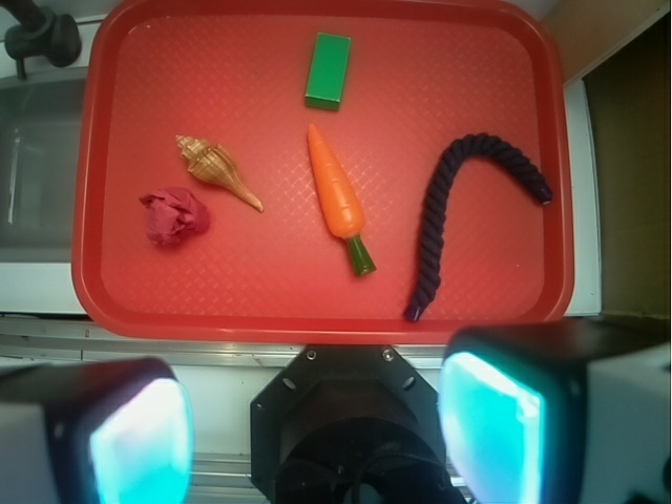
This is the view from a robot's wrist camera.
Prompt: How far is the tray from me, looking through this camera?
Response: 28.6 cm

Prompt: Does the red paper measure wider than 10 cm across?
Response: no

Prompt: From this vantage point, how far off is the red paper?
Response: 24.9 cm

